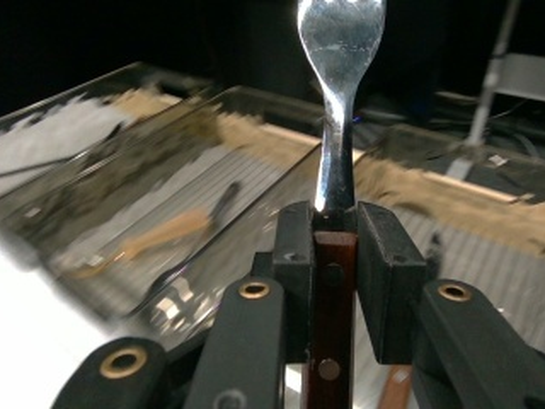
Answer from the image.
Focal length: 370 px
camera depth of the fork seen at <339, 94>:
3.9 in
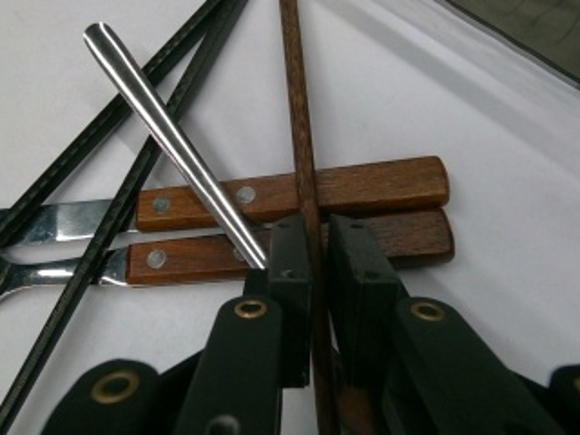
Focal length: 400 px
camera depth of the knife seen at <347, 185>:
4.8 in
